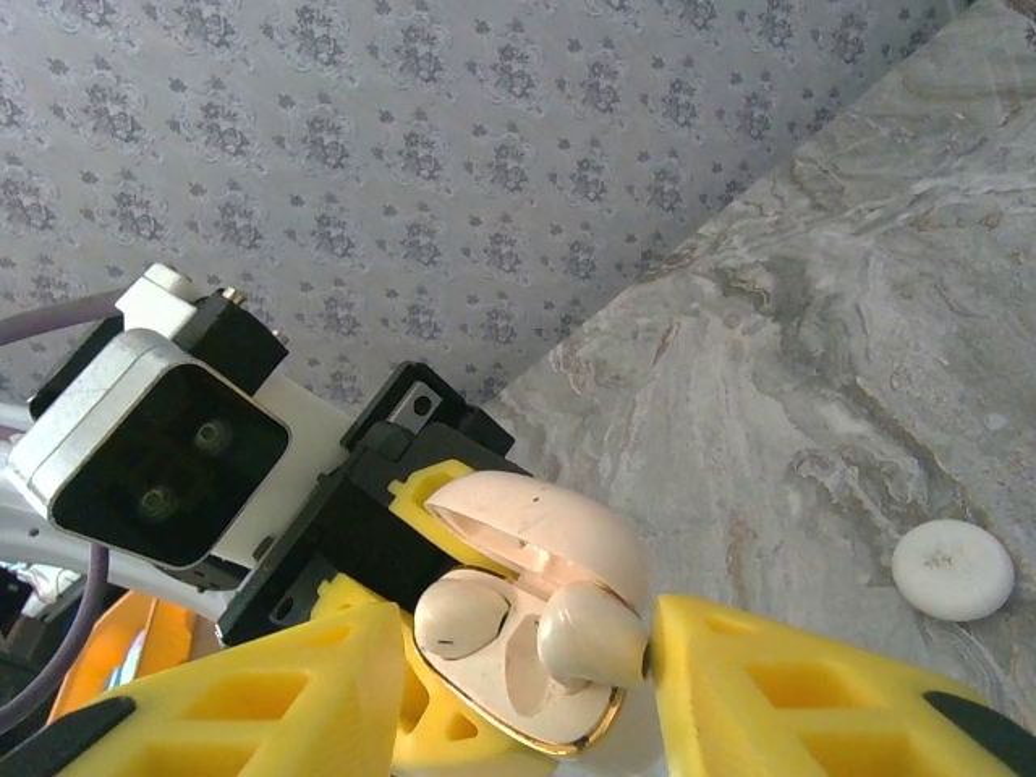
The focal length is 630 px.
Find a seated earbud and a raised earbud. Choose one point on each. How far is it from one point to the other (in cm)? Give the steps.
Seated earbud: pixel (462, 615), depth ≈ 11.3 cm
Raised earbud: pixel (591, 632), depth ≈ 9.5 cm
Gap across the image ≈ 2.2 cm
Depth gap = 11.3 − 9.5 = 1.8 cm
Total distance = √(gap across the image² + depth gap²) = √(2.2² + 1.8²) = 2.8 cm
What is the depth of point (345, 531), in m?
0.174
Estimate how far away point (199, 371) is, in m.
0.147
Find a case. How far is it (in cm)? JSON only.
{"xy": [534, 721], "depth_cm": 10.3}
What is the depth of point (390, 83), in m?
0.565
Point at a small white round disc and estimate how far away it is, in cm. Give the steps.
Location: (952, 568)
Edge pixels: (934, 617), (972, 523)
Size in the image = √((972 − 934)² + (617 − 523)²) = 101 px
True size ≈ 5.0 cm
Depth = focal length × true size / size in the image = 630 × 5.0 / 101 = 31.2 cm
